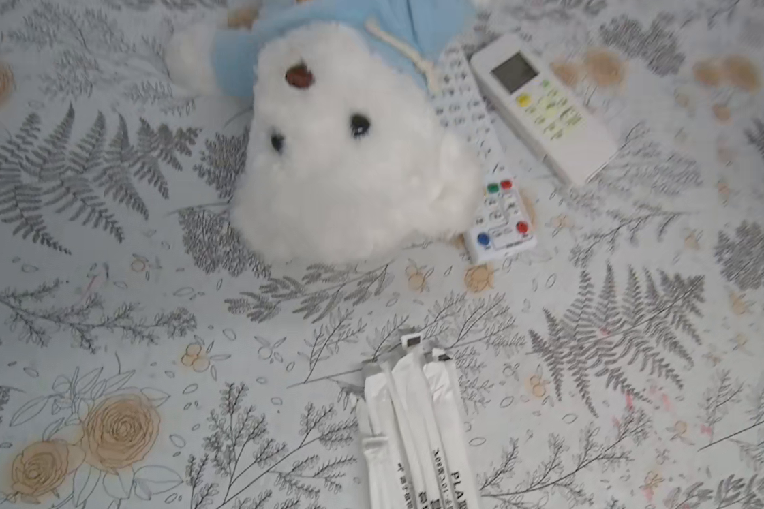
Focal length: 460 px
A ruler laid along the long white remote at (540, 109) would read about 5in.
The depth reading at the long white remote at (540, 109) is 14in.
